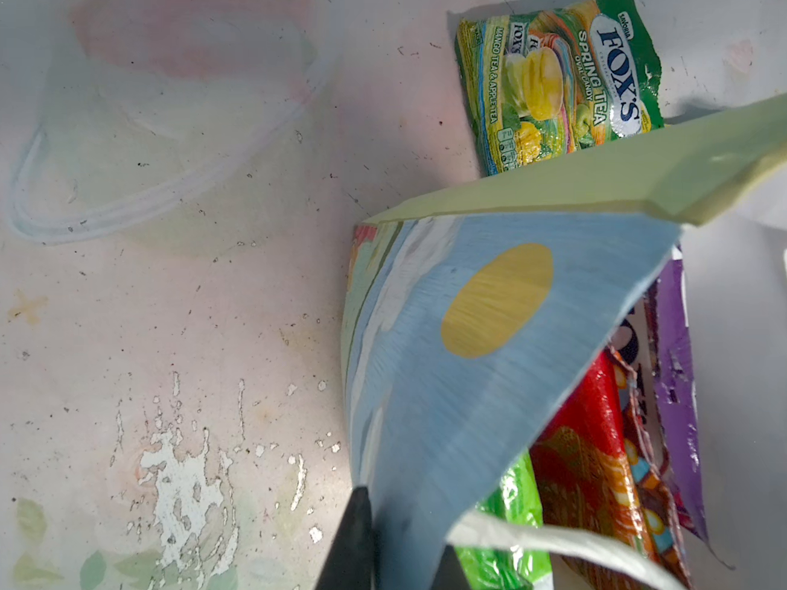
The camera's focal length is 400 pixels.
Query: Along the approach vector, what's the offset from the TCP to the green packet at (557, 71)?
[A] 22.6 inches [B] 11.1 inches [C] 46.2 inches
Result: B
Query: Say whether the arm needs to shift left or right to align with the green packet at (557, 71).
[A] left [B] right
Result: B
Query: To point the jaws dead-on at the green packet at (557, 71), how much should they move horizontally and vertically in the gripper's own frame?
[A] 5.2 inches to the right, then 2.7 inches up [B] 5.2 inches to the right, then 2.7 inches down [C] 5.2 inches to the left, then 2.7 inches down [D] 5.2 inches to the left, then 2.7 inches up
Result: A
